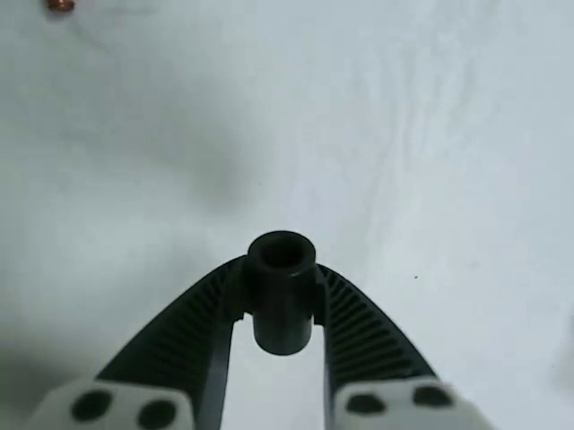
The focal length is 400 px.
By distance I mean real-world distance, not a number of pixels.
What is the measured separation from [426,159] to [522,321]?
9.1 cm

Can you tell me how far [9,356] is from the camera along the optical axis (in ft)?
0.578

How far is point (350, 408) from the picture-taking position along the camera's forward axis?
74 mm

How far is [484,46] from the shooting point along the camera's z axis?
0.516 ft

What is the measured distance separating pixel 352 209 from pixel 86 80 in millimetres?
114

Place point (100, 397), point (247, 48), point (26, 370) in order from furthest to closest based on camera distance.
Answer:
1. point (26, 370)
2. point (247, 48)
3. point (100, 397)

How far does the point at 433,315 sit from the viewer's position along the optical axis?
0.605 feet

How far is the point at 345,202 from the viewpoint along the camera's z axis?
16.9cm

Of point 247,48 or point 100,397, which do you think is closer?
point 100,397

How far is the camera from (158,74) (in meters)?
0.153

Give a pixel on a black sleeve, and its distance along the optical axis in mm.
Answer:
(282,296), 119 mm

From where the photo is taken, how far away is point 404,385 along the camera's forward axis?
7.9cm

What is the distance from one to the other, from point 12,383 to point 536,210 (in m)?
0.243

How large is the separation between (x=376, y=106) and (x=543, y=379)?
156 millimetres

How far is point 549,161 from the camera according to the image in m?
0.170

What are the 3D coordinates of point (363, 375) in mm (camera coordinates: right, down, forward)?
(14, 34, 85)

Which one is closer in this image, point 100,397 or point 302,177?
point 100,397

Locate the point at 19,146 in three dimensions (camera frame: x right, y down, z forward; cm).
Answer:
(-10.6, -2.7, 15.6)
